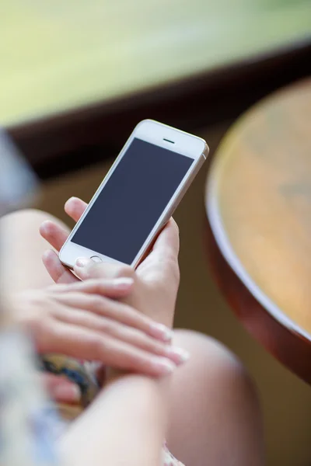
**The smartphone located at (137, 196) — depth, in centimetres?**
70.7 cm.

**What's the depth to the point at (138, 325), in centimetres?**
60.5 cm.

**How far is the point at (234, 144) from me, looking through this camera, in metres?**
0.949 m.

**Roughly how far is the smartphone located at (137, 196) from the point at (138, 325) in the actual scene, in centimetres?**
13.3 cm.

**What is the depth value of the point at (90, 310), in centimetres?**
59.9 cm.

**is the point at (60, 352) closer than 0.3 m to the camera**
No.

